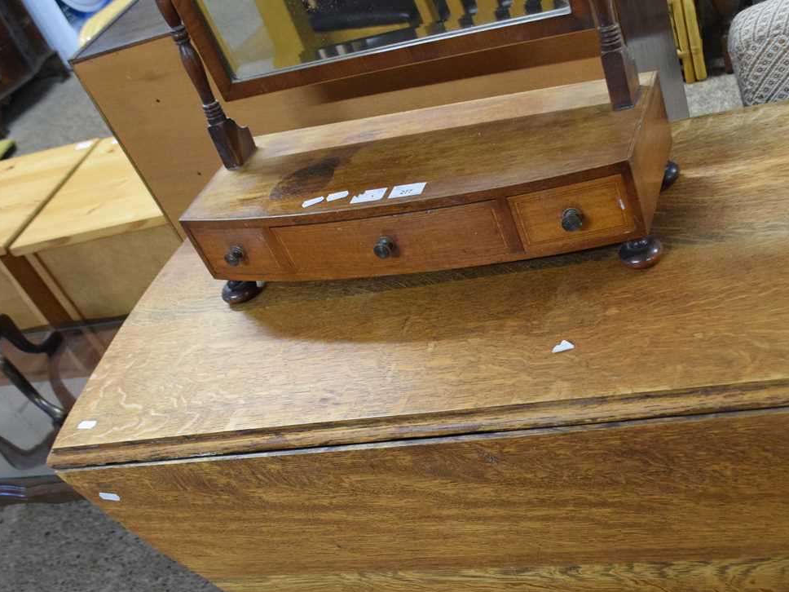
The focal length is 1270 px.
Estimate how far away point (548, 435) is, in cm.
117.5
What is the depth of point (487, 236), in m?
1.272
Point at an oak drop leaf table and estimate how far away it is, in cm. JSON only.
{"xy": [608, 436], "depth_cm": 116.2}
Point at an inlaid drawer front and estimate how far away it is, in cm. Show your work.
Position in the image: (395, 244)
Edge pixels: (288, 251), (500, 234)
Apparent size = √((500 − 288)² + (251 − 234)²) = 213 px
Actual size ≈ 21.8 cm
Depth = focal length × actual size ÷ apparent size = 1270 × 21.8 ÷ 213 = 130.0 cm
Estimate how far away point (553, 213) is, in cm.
123.9
